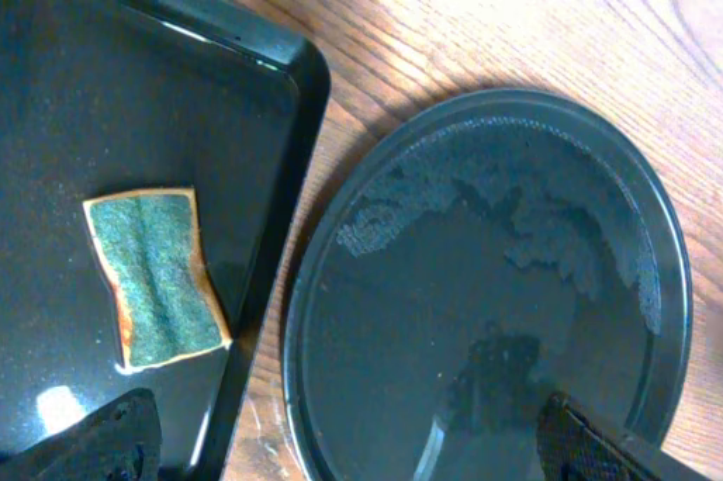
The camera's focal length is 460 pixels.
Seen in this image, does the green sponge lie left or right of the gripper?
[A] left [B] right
A
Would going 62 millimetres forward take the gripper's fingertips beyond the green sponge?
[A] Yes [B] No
B
